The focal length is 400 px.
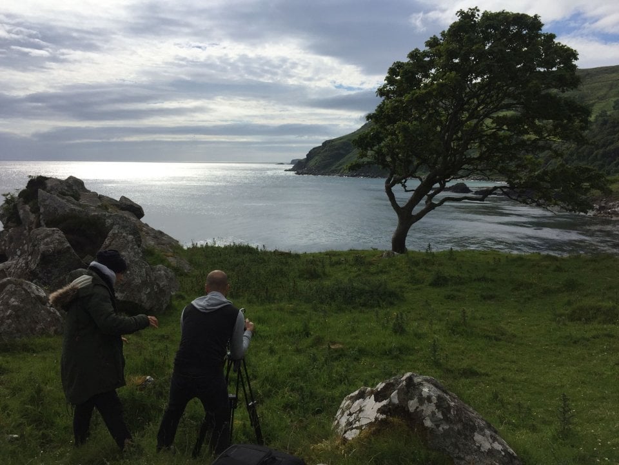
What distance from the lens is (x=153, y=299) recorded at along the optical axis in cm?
1488

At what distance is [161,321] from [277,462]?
11450 millimetres

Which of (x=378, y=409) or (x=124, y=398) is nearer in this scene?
(x=378, y=409)

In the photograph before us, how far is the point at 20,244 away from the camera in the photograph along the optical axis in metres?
19.4

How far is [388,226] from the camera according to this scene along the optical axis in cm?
5947

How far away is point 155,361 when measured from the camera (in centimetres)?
1005

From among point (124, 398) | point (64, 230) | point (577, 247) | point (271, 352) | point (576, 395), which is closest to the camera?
point (124, 398)

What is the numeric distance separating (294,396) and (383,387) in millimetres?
2977

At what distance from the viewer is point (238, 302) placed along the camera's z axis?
16859mm

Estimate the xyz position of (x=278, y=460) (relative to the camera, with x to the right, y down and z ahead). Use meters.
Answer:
(-0.34, 2.44, 4.30)

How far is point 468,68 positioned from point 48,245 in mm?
22467

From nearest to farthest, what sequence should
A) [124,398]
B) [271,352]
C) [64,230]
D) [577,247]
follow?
[124,398], [271,352], [64,230], [577,247]

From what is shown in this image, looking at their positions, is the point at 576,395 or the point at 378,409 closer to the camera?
the point at 378,409

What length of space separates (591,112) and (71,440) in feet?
89.8

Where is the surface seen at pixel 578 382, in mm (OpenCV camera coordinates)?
(6831, 3813, 10180)

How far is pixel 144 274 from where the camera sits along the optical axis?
15.1m

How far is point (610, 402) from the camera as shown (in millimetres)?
9055

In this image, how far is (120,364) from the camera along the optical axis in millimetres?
5777

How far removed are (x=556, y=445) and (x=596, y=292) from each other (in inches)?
547

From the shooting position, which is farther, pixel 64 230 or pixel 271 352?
pixel 64 230

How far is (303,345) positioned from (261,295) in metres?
5.74

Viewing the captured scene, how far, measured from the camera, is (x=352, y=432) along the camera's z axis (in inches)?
241

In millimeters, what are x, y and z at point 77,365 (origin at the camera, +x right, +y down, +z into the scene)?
(-3136, 1792, 5414)
